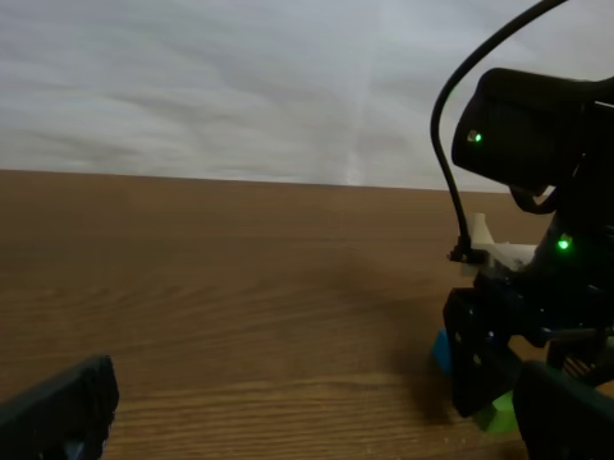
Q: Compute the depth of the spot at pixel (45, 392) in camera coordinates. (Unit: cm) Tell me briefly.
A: The spot at pixel (45, 392) sits 7.8 centimeters from the camera.
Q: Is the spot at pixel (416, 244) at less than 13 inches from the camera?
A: No
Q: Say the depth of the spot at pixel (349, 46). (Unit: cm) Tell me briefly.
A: Measured from the camera, the spot at pixel (349, 46) is 58.0 centimeters away.
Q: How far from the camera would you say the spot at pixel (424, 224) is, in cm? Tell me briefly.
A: The spot at pixel (424, 224) has a depth from the camera of 60.4 centimeters.
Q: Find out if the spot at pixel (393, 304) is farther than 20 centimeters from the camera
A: Yes
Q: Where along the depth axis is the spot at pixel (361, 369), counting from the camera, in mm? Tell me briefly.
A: The camera is separated from the spot at pixel (361, 369) by 343 millimeters.
